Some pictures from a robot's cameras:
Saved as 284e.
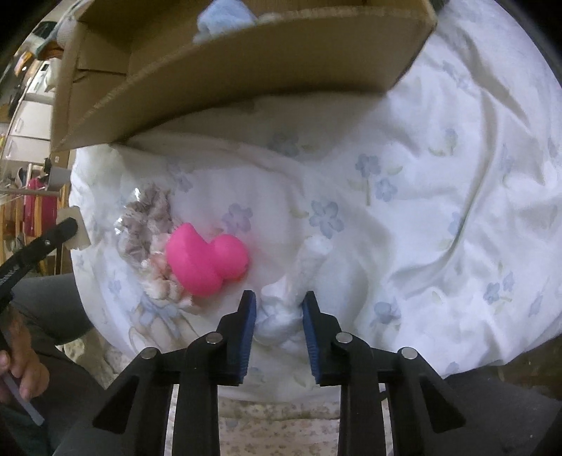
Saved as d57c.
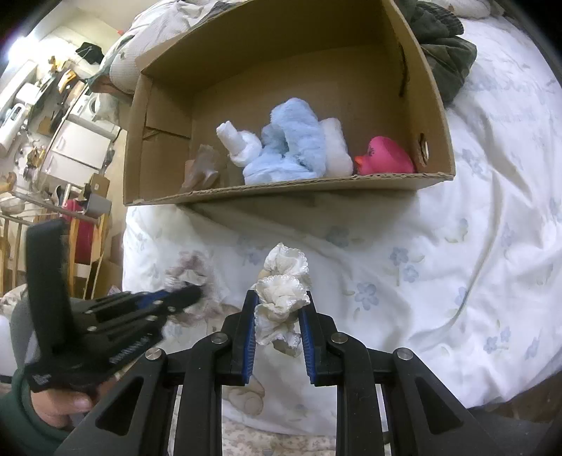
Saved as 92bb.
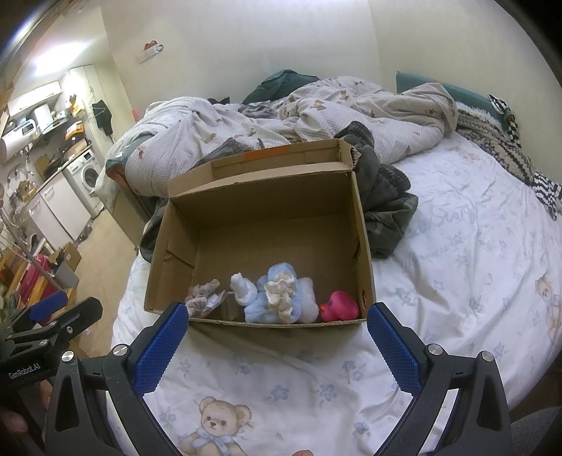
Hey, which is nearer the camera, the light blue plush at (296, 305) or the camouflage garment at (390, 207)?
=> the light blue plush
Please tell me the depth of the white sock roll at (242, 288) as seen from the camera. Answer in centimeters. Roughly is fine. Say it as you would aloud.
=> twenty-seven centimetres
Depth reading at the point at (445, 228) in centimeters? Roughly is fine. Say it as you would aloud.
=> thirty-two centimetres
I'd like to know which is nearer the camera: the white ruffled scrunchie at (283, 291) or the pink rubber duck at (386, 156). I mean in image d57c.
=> the white ruffled scrunchie
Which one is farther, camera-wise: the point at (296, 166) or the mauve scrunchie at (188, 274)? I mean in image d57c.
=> the mauve scrunchie at (188, 274)
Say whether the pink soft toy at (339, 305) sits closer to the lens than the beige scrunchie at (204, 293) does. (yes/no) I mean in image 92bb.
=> yes
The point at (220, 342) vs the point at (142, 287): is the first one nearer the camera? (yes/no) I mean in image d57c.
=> yes
